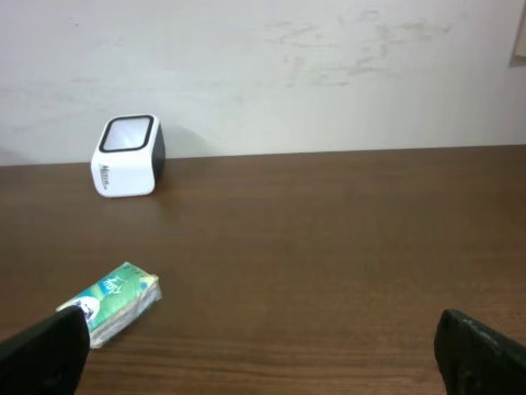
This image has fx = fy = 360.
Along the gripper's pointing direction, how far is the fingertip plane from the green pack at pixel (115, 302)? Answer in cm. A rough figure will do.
17
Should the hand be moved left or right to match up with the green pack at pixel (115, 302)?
left
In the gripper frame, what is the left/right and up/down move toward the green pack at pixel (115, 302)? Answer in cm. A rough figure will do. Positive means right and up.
[-13, -14]
